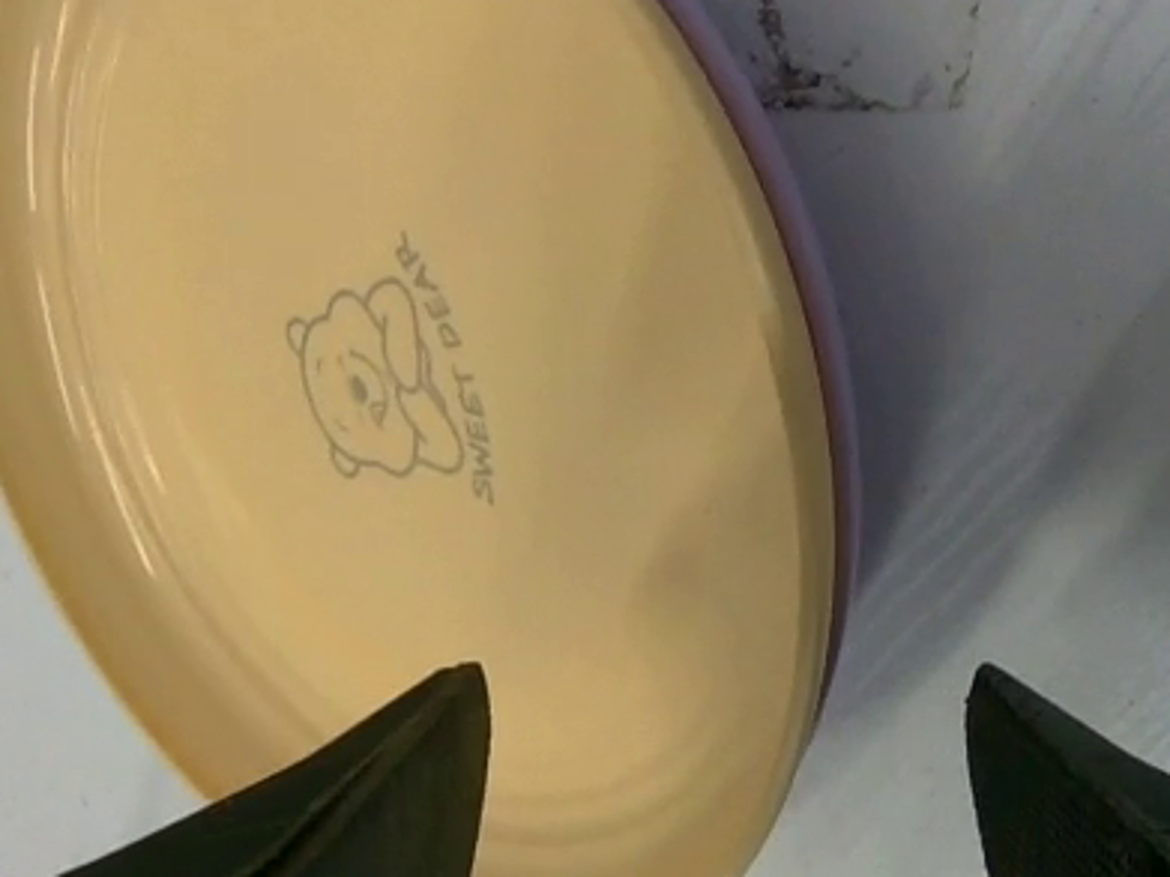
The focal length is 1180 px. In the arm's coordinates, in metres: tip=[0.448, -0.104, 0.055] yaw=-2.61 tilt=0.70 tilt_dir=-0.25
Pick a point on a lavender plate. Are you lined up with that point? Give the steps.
Lavender plate: at (821, 387)
Spot straight below the gripper: (858, 548)
Error right in the image: about 0.010 m (as if seen from straight overhead; perspective puts the point's pixel left of the landing spot)
Error up in the image: about 0.036 m
Image right, in the arm's axes = (cos(yaw), sin(yaw)) = (cos(-2.61), sin(-2.61)) = (-0.862, -0.507)
Image up, in the arm's axes = (-sin(yaw), cos(yaw)) = (0.507, -0.862)
Move = error right * image right + error up * image up = 0.010 * (-0.862, -0.507) + 0.036 * (0.507, -0.862) = (0.010, -0.036) m
New position = tip + move = (0.448, -0.104) + (0.010, -0.036) = (0.458, -0.140) m
Length of the move = sqrt(0.010^2 + (-0.036)^2) = 0.037 m
Lined up (within 0.02 m)? 0.037 >= 0.02, so no
